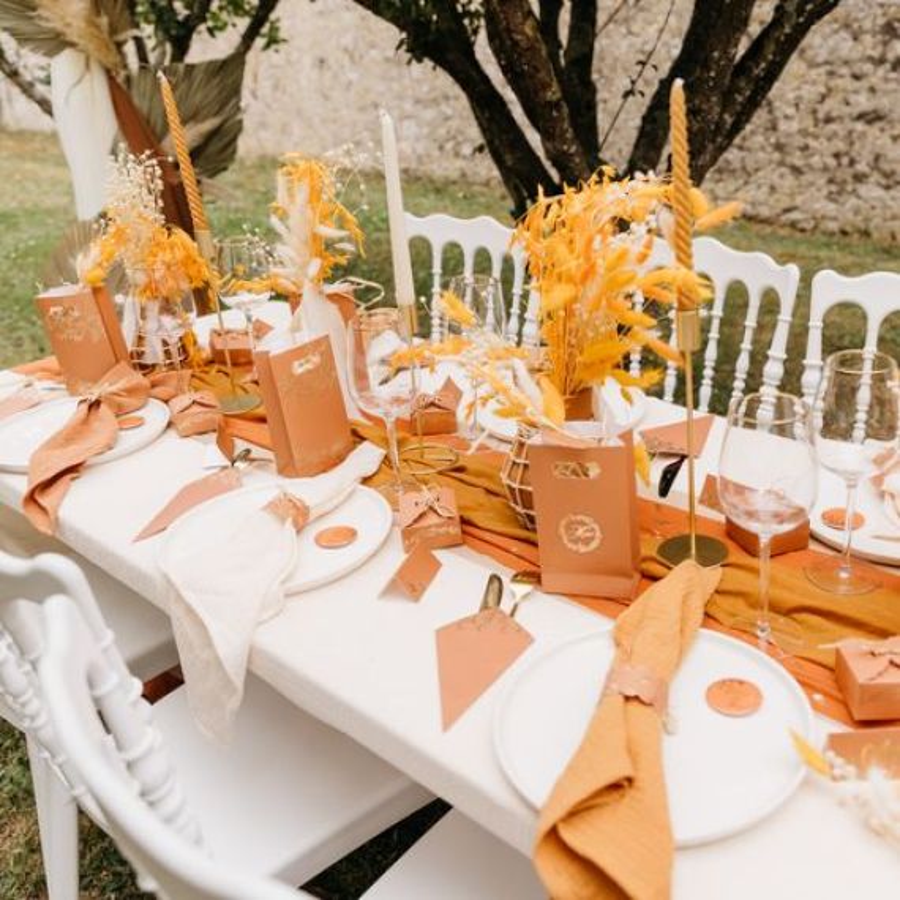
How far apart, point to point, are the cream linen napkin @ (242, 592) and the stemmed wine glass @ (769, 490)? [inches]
21.2 inches.
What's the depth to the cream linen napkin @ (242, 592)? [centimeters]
148.4 centimeters.
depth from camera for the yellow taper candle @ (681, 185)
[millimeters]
1347 millimeters.
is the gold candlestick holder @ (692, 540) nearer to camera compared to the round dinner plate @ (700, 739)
No.
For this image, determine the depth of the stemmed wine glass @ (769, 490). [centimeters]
136.0 centimeters.
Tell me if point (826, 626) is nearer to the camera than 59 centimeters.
No.
